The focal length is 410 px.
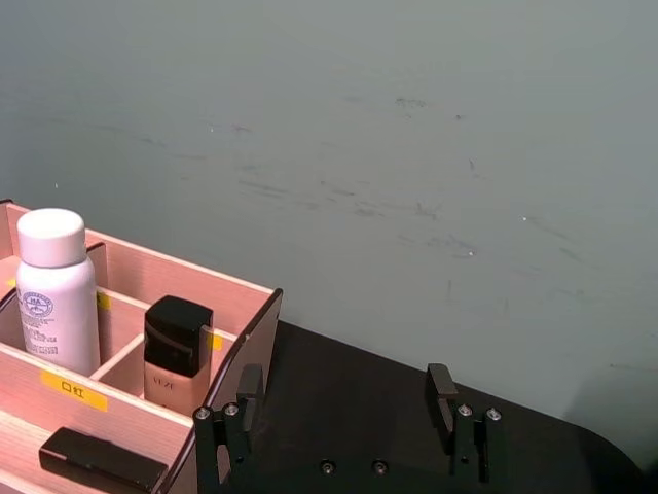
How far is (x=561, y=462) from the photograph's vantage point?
0.399m

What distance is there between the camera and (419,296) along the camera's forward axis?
18.40 inches

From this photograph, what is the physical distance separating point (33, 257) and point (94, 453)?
0.418ft

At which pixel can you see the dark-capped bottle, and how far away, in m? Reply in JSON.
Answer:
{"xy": [174, 345], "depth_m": 0.260}

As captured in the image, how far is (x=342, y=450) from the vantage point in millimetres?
362

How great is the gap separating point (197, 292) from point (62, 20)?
378 mm

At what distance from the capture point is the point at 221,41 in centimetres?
42.0

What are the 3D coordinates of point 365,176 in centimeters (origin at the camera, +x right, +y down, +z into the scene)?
(4.1, -7.5, 43.1)

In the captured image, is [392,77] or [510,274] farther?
[510,274]

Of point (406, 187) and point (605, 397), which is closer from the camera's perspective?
point (406, 187)

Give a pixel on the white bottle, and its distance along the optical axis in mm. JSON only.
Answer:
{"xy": [52, 289], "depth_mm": 249}

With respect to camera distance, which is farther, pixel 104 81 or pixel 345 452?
pixel 104 81

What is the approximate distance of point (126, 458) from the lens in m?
0.254

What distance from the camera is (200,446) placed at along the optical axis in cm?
12.5

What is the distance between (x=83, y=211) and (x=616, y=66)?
2.085ft

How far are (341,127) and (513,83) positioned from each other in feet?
0.538

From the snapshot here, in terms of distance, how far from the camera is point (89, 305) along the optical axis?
0.275 meters

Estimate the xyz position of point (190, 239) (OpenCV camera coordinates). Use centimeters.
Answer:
(-17.8, -1.1, 52.9)

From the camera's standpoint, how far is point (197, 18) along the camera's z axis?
0.417 meters
